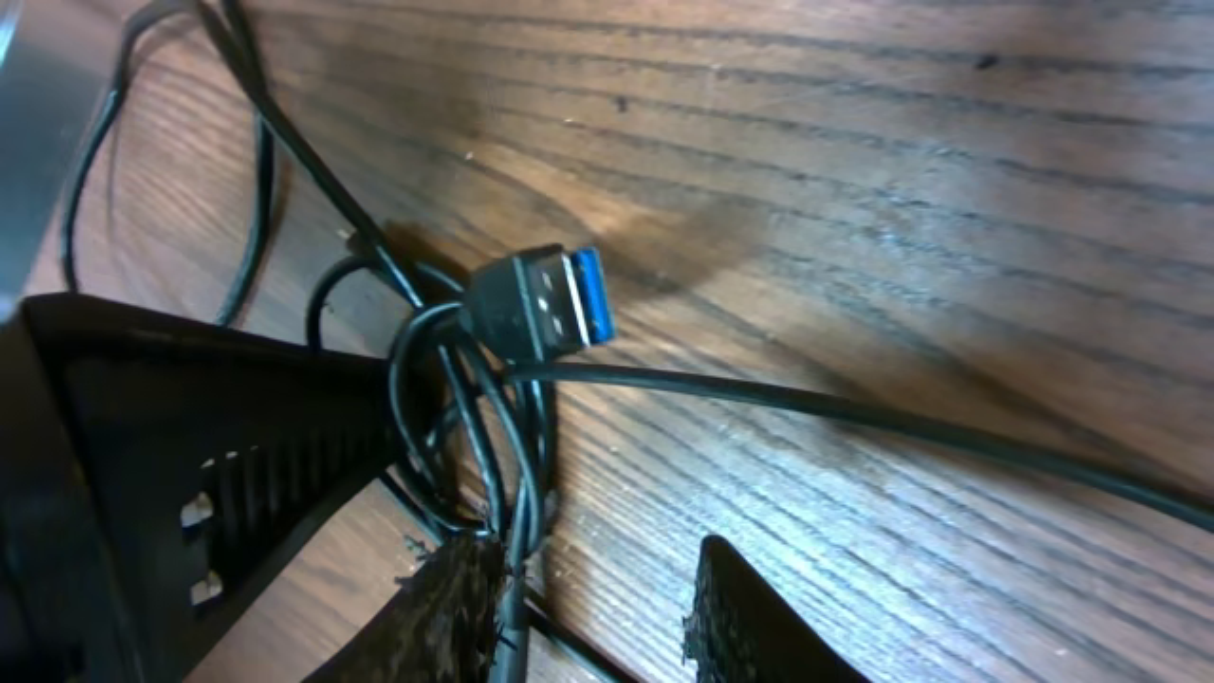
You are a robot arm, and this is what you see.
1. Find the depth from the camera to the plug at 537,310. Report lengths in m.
~0.102 meters.
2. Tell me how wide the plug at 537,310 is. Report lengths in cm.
~1.9 centimeters.
